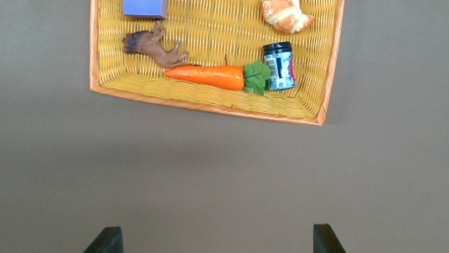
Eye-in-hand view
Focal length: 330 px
by how far is the croissant above or below the gripper axis in the wrist cam image
Use centimetres.
Answer:
17.7cm up
Tell me the distance between the camera and the croissant. Use centimetres.
Answer:
53.2cm
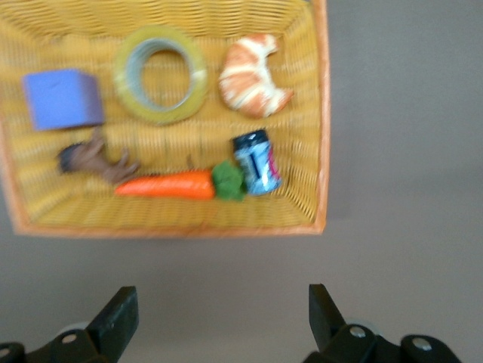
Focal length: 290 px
by how far is the basket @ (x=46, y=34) above or below the gripper axis in the wrist cam image
Use centimetres.
Answer:
22.5cm up
Tell me the distance between the camera and the basket. Use centimetres.
Answer:
37.3cm
